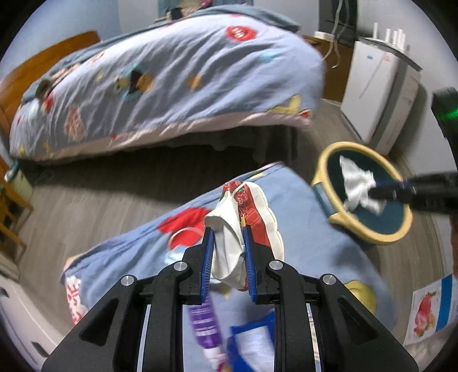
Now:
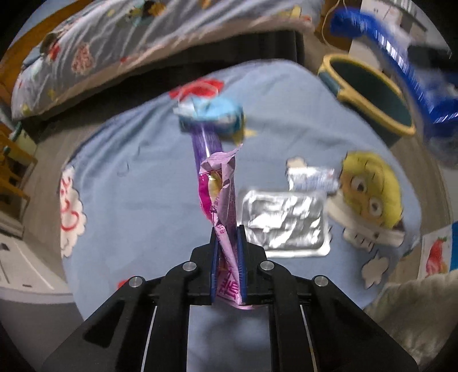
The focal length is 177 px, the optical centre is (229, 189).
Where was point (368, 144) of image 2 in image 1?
[352, 269]
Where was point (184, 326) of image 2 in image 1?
on the gripper
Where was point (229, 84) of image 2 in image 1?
hidden
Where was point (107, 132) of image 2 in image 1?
[104, 257]
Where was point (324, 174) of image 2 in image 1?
hidden
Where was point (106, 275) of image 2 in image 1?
out of view
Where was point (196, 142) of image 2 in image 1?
hidden
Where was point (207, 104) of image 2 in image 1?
hidden
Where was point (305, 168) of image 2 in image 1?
hidden
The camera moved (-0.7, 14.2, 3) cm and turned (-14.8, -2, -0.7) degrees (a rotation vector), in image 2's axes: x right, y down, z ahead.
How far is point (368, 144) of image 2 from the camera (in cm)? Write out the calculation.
In image 1: (352, 269)
Lens distortion: too large to triangulate
Depth by eye ≈ 19.9 cm
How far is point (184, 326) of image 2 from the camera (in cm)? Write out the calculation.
In image 1: it moves with the camera, so can't triangulate
Depth by eye ≈ 4.2 cm
